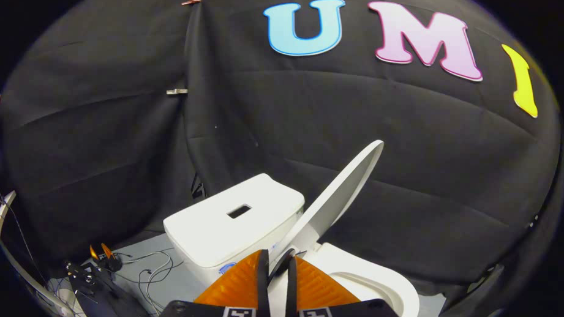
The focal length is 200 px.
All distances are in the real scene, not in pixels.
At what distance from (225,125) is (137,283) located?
1.180 metres

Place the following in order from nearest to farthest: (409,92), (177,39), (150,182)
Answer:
(409,92), (177,39), (150,182)

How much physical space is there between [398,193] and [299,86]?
56.7cm

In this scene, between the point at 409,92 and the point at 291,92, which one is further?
the point at 291,92

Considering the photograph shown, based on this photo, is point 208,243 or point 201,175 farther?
point 201,175

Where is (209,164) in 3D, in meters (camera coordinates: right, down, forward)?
(-0.422, 0.037, 1.122)

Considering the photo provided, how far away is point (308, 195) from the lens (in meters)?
0.832

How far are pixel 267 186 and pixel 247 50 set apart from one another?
2.261ft

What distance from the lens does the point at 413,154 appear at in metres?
0.547

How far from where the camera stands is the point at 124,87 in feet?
2.234

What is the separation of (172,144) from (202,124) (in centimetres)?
22.5

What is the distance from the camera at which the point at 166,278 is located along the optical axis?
793 mm

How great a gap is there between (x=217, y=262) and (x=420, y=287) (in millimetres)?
922

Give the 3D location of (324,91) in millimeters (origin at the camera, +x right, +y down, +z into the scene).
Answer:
(147, -271, 657)

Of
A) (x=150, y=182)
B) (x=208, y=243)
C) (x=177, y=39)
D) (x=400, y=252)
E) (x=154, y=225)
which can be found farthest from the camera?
(x=154, y=225)

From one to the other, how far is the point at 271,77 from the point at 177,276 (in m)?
1.248

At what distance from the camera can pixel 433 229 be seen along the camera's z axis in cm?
54.4

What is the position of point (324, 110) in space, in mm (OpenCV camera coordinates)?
(148, -197, 682)

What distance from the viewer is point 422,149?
1.722 feet

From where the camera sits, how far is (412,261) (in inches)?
24.15

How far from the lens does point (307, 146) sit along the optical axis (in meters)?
0.769

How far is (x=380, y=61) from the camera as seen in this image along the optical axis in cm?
51.3

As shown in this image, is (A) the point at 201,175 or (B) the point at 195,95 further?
(A) the point at 201,175
